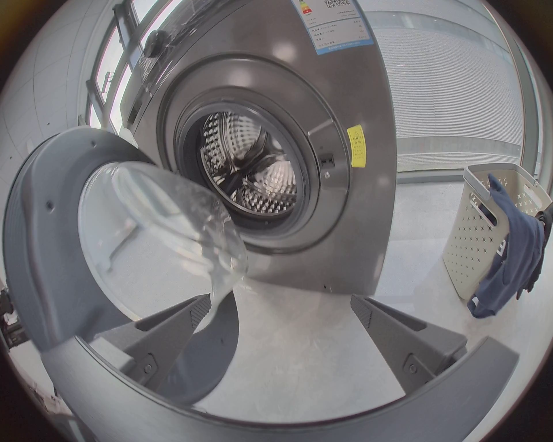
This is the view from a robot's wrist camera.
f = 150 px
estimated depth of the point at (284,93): 15.6 cm
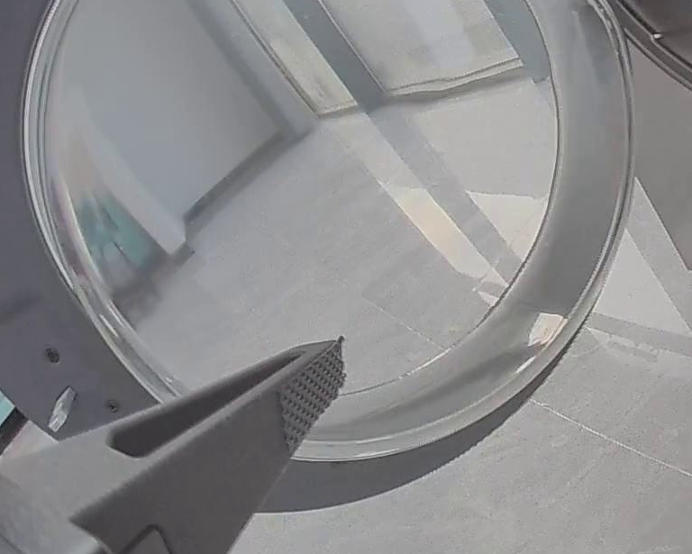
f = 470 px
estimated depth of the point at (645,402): 48.4 cm
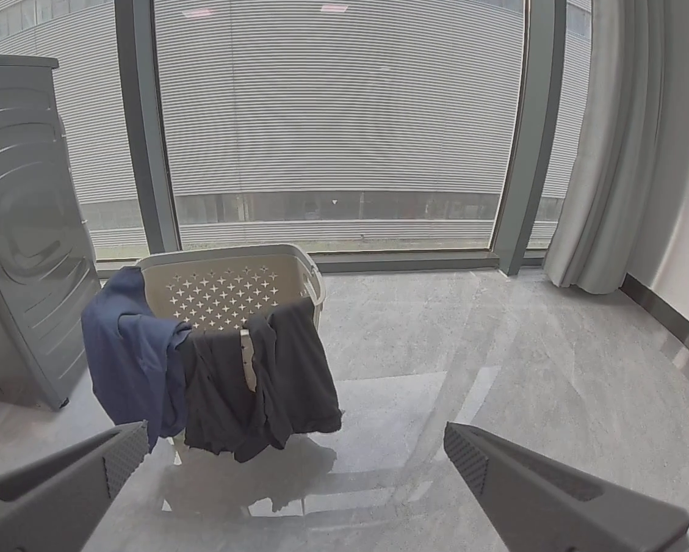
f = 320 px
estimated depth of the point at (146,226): 97.6 cm
